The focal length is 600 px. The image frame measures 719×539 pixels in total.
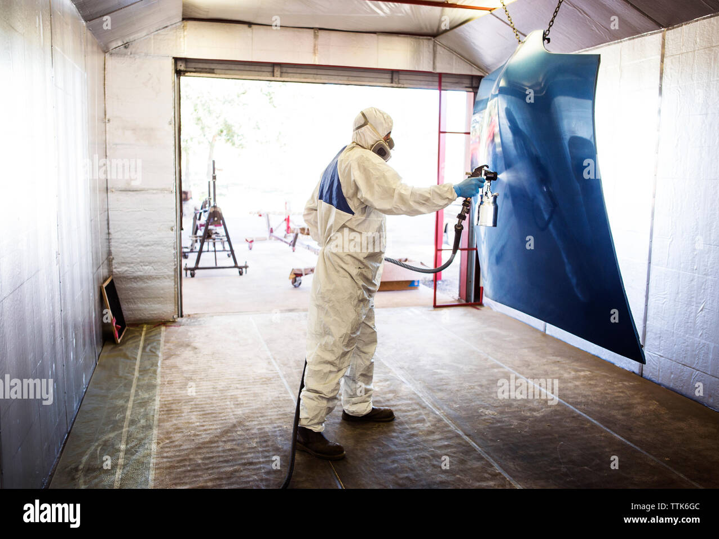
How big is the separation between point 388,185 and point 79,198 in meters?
2.08

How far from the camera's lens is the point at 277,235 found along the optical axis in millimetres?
11974

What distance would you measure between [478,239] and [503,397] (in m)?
0.99

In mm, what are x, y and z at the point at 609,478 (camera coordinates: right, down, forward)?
(1141, 952, 2740)

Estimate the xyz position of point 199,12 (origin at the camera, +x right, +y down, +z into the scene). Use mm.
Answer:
(-1351, -2174, 5102)

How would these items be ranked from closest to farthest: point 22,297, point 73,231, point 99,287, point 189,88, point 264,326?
point 22,297
point 73,231
point 99,287
point 264,326
point 189,88

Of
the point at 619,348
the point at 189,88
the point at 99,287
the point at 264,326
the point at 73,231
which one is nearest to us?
the point at 619,348

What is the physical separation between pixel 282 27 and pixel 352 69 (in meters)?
0.76

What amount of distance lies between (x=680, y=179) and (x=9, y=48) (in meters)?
3.61

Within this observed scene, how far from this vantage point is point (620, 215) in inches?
169

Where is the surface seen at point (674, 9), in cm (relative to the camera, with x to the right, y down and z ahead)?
(188, -155, 359)

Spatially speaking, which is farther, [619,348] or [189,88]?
[189,88]

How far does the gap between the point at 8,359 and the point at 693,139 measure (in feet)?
12.2

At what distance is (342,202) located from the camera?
9.61 feet

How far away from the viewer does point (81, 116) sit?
3.88 metres

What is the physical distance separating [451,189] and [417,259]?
18.1 ft

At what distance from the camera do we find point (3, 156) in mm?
2035

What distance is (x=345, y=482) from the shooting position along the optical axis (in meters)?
2.69

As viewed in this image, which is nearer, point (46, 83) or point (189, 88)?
point (46, 83)

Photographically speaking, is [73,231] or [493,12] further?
[493,12]

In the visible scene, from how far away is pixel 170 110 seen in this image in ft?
17.4

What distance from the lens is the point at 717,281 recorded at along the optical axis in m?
3.50

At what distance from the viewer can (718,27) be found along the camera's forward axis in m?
3.42
